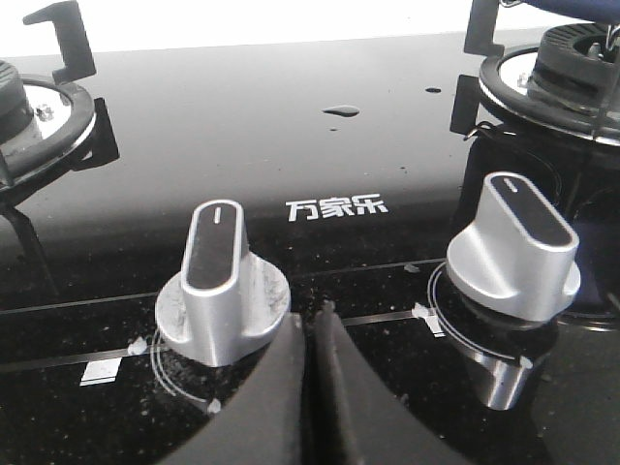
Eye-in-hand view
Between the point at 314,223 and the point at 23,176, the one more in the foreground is the point at 314,223.
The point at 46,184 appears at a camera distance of 25 centimeters.
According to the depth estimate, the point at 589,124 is 28 centimeters from the camera.
